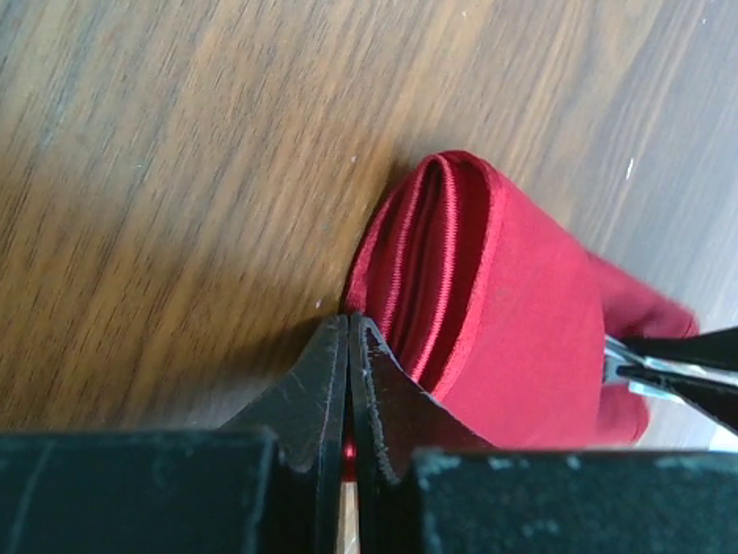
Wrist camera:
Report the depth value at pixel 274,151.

Its depth is about 123mm.

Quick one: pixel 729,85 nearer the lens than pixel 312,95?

no

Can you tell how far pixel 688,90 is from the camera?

Depth: 271mm.

